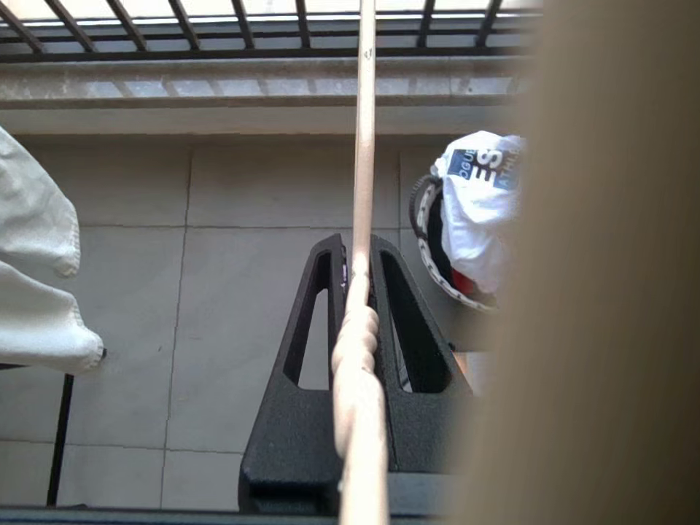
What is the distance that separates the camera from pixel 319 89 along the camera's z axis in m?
1.134

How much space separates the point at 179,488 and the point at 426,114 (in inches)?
43.78

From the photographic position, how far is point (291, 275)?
1.253 meters

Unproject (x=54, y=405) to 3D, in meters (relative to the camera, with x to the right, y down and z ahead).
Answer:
(-0.753, 0.365, 1.131)

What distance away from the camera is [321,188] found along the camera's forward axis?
1312 millimetres

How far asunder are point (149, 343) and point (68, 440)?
1.015ft

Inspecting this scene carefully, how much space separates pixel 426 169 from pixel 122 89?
814mm

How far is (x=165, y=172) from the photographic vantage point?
129.7cm

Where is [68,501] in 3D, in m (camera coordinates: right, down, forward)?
(-0.695, 0.589, 1.093)

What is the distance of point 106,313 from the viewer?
119.4 centimetres

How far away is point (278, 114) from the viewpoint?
123.8 cm

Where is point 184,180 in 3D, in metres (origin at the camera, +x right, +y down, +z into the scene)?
(-0.468, -0.231, 1.295)

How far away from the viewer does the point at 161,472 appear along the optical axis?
1121 millimetres

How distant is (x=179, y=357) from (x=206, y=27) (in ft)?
2.647

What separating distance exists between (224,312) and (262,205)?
31.0 centimetres

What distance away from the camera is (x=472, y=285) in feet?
3.181

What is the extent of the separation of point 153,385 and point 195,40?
2.770 feet

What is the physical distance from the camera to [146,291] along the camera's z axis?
1220 mm
